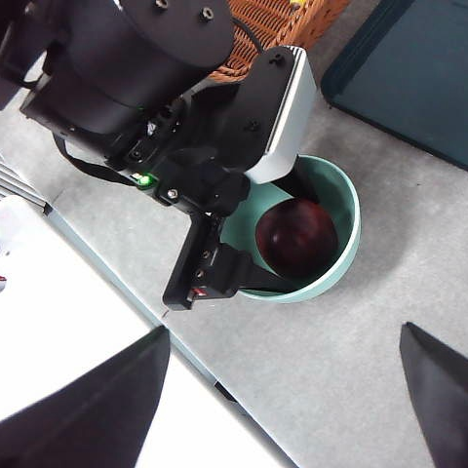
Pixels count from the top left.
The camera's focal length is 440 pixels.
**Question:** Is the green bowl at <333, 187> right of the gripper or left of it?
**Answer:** right

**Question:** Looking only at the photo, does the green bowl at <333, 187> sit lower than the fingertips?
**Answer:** no

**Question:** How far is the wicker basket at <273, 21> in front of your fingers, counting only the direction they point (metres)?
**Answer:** 0.417 m

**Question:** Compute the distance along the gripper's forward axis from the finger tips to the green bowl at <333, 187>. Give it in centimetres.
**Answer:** 22.0 cm

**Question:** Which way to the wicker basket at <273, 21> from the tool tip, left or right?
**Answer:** left

